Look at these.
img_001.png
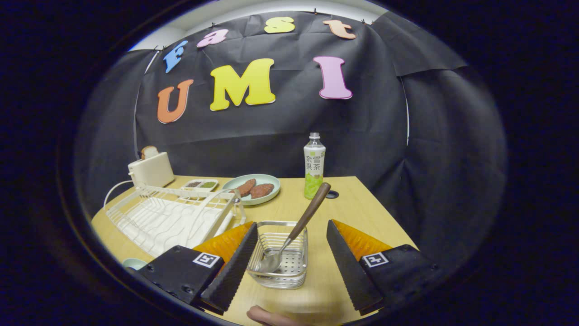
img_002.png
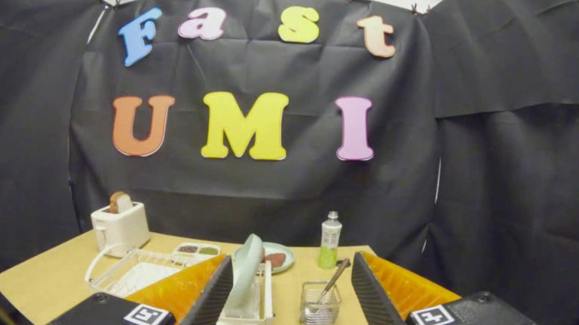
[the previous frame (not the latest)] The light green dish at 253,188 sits 0.48 metres from the camera.
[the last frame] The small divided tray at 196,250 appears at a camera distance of 0.74 metres.
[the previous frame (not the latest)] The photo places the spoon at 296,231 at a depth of 0.17 metres.
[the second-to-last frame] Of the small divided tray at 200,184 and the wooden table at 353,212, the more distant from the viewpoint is the small divided tray.
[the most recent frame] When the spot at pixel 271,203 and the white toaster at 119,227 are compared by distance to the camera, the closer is the white toaster at 119,227.
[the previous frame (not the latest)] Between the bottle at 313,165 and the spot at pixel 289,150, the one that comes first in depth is the bottle at 313,165.
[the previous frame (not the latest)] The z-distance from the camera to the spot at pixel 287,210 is 0.38 metres.
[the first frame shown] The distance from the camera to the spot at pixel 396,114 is 0.58 metres.
